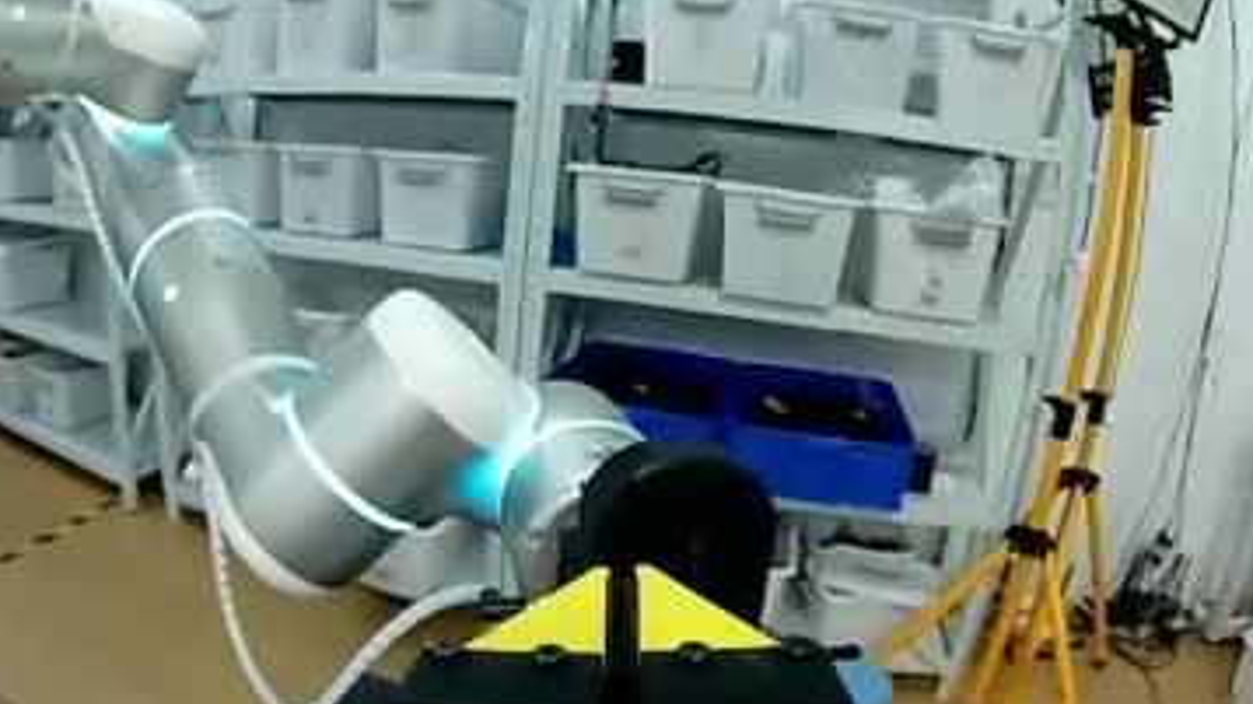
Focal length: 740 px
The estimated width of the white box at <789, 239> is 0.24m.
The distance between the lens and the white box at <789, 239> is 1.45m.
